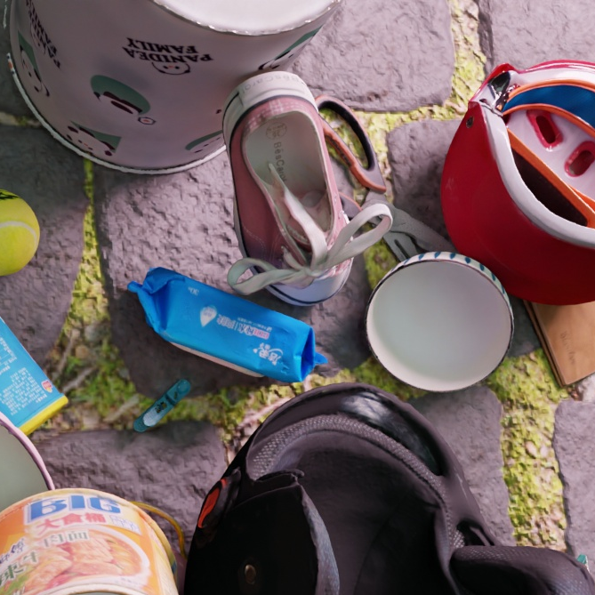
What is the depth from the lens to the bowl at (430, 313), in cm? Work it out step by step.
Opposite edges: (364, 322), (513, 322)
True span across the line of sight ≈ 12.5 cm
Span in pixels = 513 - 364 = 149 px
Focal length ≈ 820 px
Distance from the camera = focal length × true span / span in pixels = 820 × 12.5 / 149 = 68.8 cm
